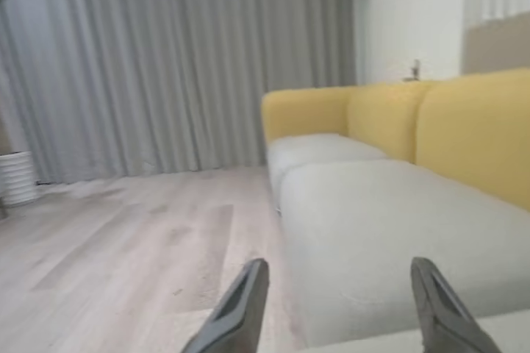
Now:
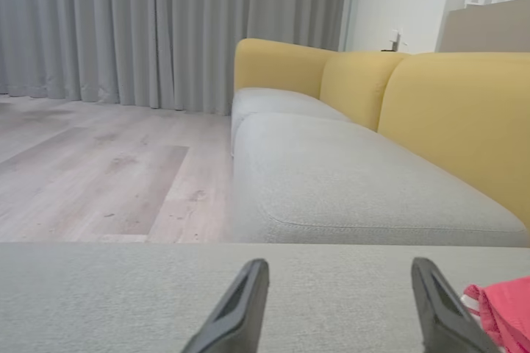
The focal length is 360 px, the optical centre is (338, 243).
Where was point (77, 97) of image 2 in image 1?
[125, 173]
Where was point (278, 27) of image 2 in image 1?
[296, 70]
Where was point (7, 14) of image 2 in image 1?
[55, 111]
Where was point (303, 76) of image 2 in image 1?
[329, 115]
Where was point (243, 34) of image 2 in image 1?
[264, 83]
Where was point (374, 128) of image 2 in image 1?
[413, 160]
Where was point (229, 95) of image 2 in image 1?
[262, 146]
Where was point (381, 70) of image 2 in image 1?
[408, 100]
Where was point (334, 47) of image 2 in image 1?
[353, 79]
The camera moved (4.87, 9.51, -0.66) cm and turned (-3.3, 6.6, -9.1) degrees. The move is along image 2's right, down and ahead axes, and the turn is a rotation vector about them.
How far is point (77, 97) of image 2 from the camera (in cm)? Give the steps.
In image 1: (125, 173)
Lens distortion: too large to triangulate
Depth ≈ 306.2 cm
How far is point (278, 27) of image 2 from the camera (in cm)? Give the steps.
In image 1: (296, 70)
Lens distortion: small
Without the rotation = (296, 70) rotated by (3.3, -6.6, 9.1) degrees = (283, 33)
Shift in y = 33 - 27 = 6 px, too small to triangulate
Depth ≈ 325.1 cm
